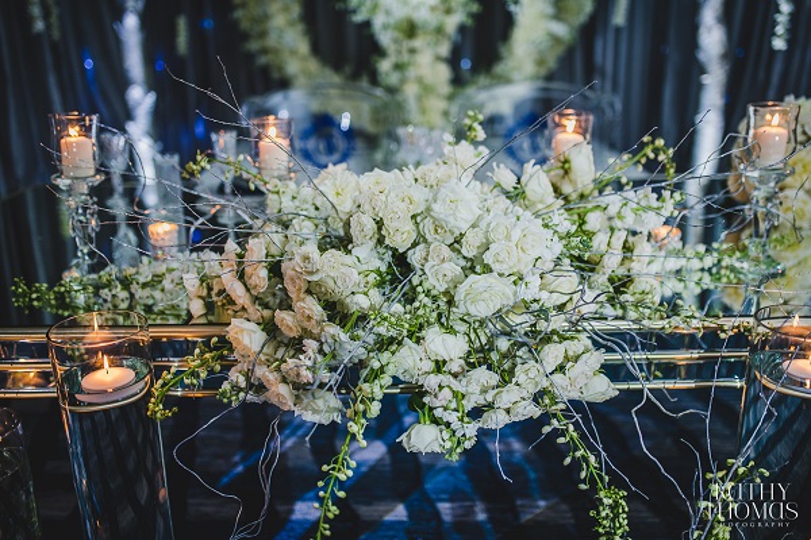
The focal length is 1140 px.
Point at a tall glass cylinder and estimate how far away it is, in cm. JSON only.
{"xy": [771, 131], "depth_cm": 167.0}
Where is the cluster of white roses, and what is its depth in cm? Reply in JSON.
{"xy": [435, 288], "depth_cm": 116.8}
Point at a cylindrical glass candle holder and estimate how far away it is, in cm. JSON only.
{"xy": [75, 143], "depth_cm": 171.1}
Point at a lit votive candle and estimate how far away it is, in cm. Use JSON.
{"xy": [108, 384], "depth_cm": 117.0}
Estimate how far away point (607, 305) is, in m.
1.265
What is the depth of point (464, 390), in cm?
112.5
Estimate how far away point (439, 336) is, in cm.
114.1
